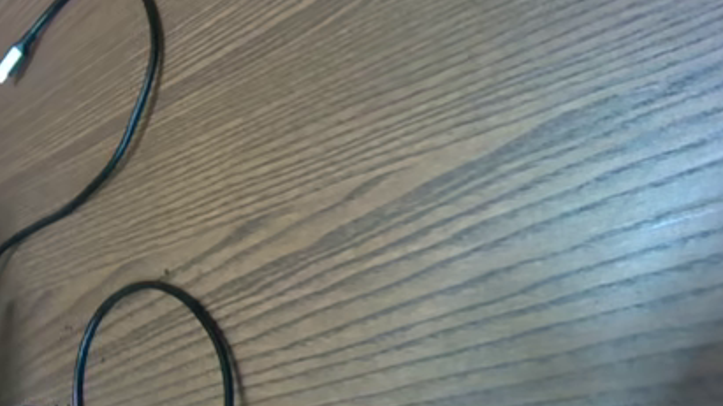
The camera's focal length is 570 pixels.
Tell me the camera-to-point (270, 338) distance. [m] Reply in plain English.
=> Somewhere near 0.281 meters.
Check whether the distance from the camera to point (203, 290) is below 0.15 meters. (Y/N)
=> N.
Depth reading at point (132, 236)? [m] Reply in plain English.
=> It's about 0.340 meters away.
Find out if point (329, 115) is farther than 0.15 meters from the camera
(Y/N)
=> Y.
